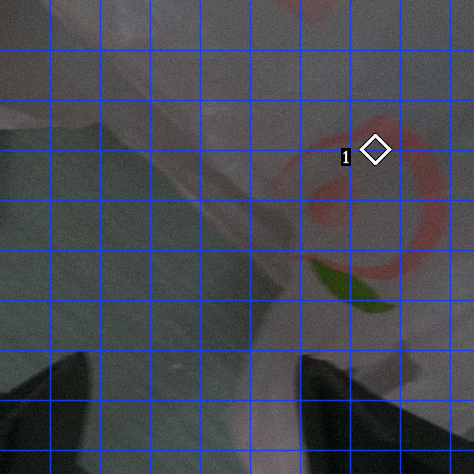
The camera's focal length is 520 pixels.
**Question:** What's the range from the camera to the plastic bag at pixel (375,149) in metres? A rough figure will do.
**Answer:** 0.18

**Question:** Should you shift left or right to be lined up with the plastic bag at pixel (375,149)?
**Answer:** right

